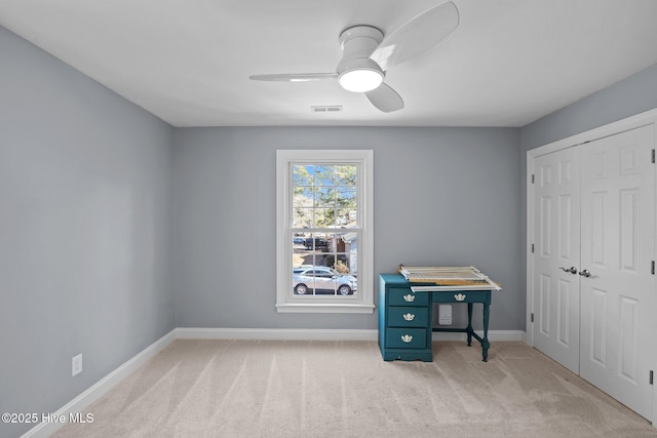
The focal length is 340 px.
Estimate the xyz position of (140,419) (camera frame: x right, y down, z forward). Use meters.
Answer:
(-1.31, 1.39, 2.36)

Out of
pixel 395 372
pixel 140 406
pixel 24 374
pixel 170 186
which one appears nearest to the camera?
pixel 24 374

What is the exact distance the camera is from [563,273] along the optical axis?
3.20 m

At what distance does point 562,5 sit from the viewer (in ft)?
5.38

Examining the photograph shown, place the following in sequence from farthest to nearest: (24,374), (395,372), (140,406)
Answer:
1. (395,372)
2. (140,406)
3. (24,374)

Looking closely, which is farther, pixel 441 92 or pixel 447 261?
pixel 447 261

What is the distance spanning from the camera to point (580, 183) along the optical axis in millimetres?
2959

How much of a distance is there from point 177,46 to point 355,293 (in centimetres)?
297

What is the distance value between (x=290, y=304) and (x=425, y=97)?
102 inches

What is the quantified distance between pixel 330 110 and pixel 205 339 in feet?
9.44

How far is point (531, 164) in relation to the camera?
3.65 m

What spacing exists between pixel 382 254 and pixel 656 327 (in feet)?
7.47

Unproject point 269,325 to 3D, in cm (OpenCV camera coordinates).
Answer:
(-68, 123, 392)

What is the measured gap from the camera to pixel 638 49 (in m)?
2.07

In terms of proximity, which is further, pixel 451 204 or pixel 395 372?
pixel 451 204

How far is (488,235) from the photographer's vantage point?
3.88m

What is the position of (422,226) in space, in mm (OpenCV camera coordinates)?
(1072, 82, 3885)

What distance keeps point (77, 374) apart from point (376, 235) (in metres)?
2.90

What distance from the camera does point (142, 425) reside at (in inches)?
90.4

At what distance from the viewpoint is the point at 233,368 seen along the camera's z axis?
3.14m

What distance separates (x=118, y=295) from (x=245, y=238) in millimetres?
1378

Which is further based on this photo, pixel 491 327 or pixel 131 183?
pixel 491 327

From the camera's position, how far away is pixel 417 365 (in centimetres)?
322
